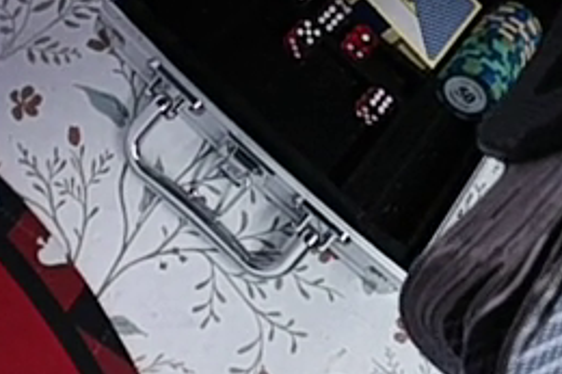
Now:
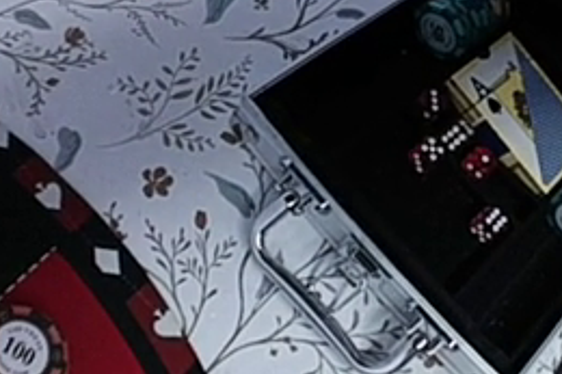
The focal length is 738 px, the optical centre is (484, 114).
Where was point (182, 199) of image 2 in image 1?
[53, 117]
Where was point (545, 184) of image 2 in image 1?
[431, 59]
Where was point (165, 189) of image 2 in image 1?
[34, 108]
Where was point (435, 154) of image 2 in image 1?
[312, 37]
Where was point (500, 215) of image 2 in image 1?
[385, 95]
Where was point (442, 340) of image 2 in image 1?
[333, 234]
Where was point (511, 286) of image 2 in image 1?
[402, 169]
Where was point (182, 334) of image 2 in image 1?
[68, 259]
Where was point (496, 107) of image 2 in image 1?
out of view
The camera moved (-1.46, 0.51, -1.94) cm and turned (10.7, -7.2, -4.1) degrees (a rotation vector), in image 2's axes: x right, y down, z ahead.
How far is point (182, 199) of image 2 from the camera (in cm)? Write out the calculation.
Same point in image 1: (53, 117)
Lens distortion: too large to triangulate
Depth ~ 34.6 cm
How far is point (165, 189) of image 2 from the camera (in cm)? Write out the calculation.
Same point in image 1: (34, 108)
Lens distortion: too large to triangulate
Depth ~ 34.4 cm
